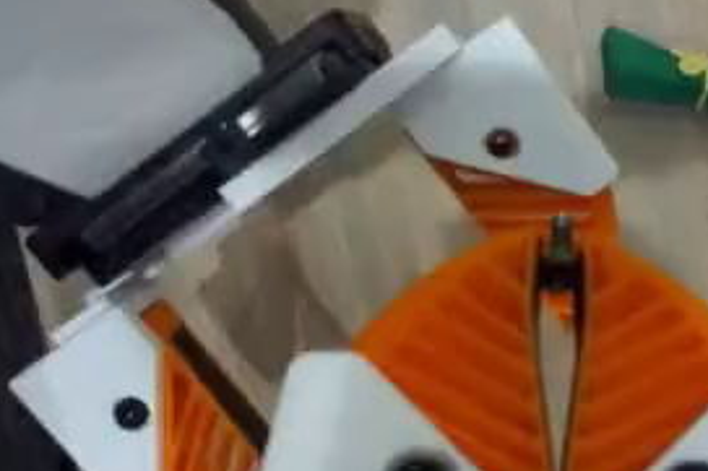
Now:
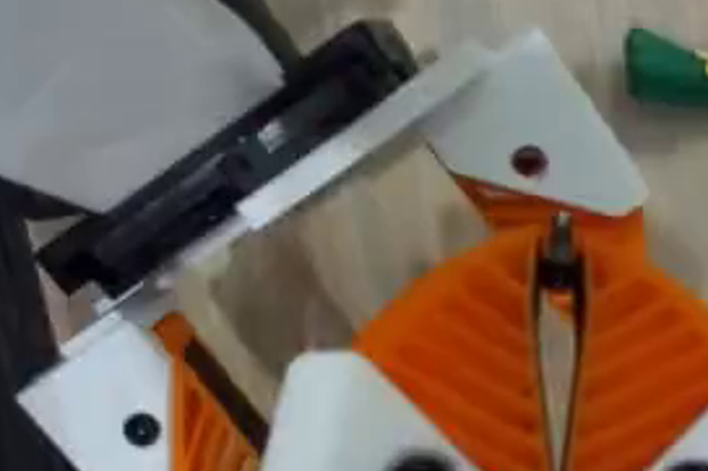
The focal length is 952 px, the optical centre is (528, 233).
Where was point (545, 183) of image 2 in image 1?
[517, 164]
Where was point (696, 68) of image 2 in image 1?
[670, 66]
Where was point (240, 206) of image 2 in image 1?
[223, 190]
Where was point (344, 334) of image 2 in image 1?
[338, 338]
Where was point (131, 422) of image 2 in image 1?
[120, 407]
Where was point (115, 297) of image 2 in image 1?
[104, 286]
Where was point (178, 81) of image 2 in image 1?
[158, 64]
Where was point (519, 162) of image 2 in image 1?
[492, 145]
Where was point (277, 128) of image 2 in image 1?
[256, 114]
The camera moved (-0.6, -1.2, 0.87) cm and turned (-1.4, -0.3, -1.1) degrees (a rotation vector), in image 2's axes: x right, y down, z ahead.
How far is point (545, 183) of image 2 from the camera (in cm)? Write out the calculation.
In image 1: (517, 164)
Lens distortion: small
With the camera's turn undone = (517, 164) rotated by (1.4, 0.3, 1.1) degrees = (524, 140)
Disparity in y = 140 - 183 = -43 px
Pixels from centre = 140 - 233 = -93 px
Depth = (focal length * move down - pixels from centre * move ahead) / disparity = (952 * (-1.2) - (-93) * 0.87) / (-43) = (-1142.4 - (-80.91)) / (-43) = -1061.49 / (-43) = 24.7 cm
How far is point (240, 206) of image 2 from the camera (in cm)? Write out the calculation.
In image 1: (223, 190)
Lens distortion: small
With the camera's turn undone = (223, 190) rotated by (1.4, 0.3, 1.1) degrees = (229, 161)
Disparity in y = 161 - 206 = -45 px
Pixels from centre = 161 - 233 = -72 px
Depth = (focal length * move down - pixels from centre * move ahead) / disparity = (952 * (-1.2) - (-72) * 0.87) / (-45) = (-1142.4 - (-62.64)) / (-45) = -1079.76 / (-45) = 24.0 cm
